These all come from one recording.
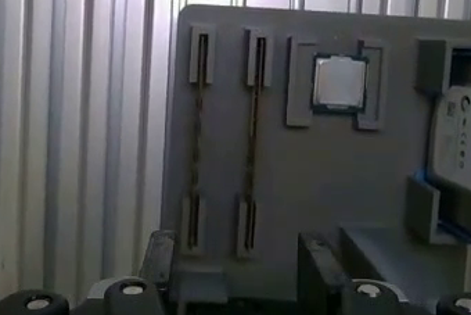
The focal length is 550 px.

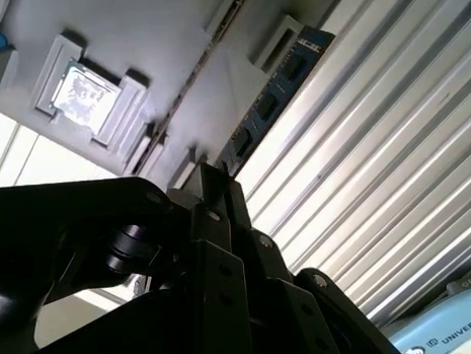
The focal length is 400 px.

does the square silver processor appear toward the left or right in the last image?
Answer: Left.
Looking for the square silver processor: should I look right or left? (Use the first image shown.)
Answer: Right.
